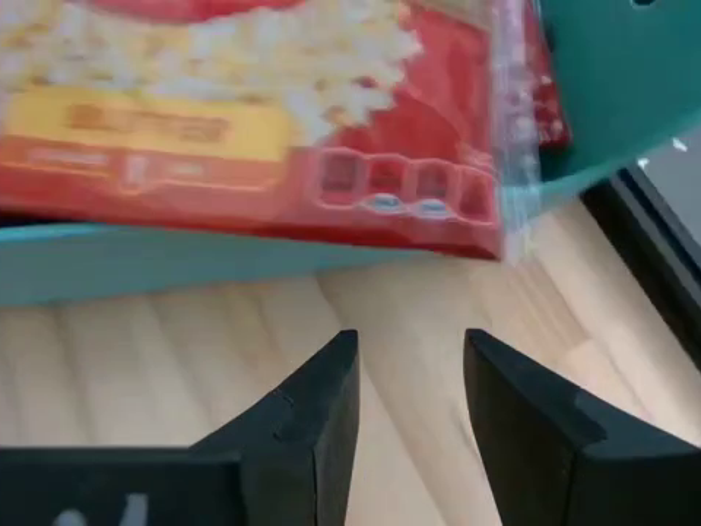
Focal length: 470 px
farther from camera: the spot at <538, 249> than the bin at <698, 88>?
Yes
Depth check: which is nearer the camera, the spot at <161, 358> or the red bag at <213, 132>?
red bag at <213, 132>
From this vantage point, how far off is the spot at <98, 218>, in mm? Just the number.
107
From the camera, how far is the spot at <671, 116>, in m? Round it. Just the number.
0.12
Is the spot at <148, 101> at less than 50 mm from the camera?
No
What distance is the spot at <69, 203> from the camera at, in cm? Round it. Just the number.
11
